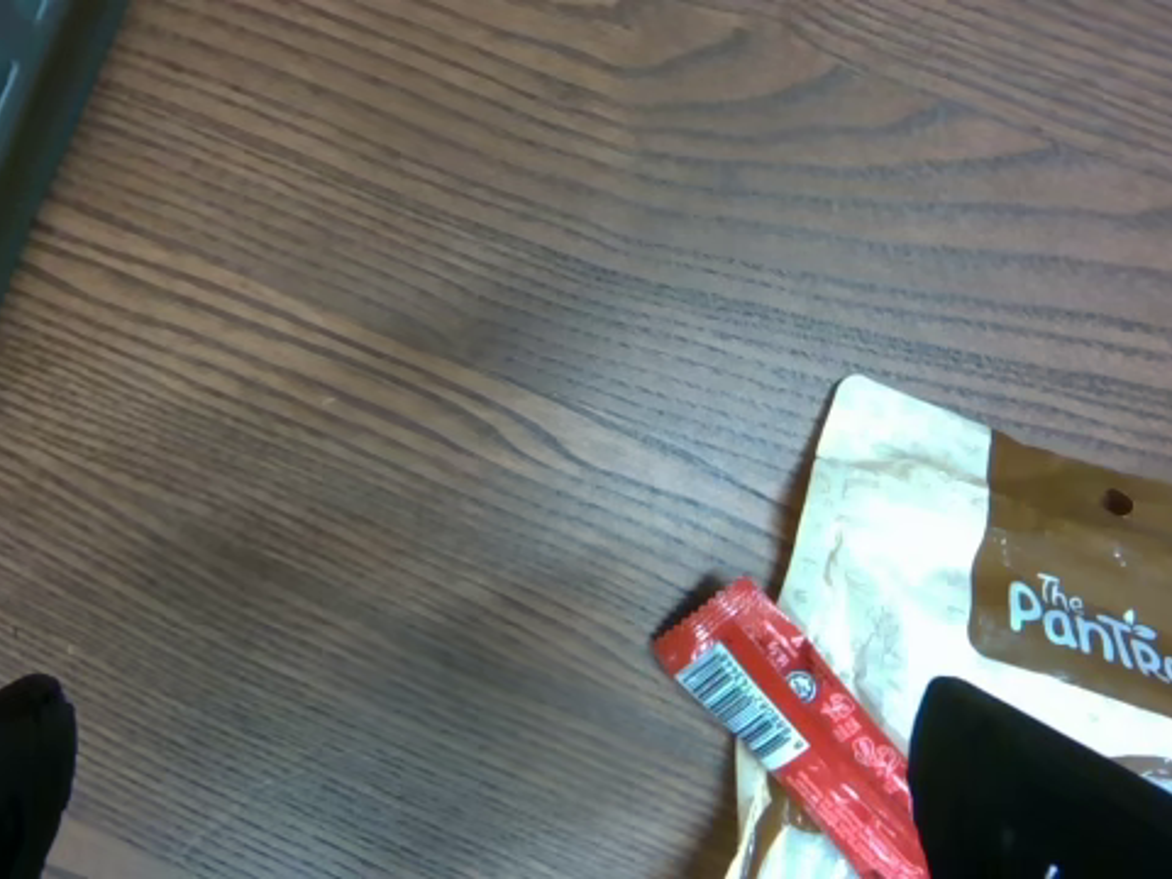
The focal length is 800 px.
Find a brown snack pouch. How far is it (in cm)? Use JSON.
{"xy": [1002, 565], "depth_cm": 20.0}
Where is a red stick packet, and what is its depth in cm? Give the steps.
Location: (736, 655)
Edge pixels: (774, 774), (852, 699)
Span in pixels = sqrt((852 - 774)**2 + (774 - 699)**2) = 108 px
Actual span ~ 2.7 cm
Depth = focal length * actual span / span in pixels = 800 * 2.7 / 108 = 20.0 cm
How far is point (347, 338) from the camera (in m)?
0.226
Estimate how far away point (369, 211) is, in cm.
22.8
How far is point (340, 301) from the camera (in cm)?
22.7
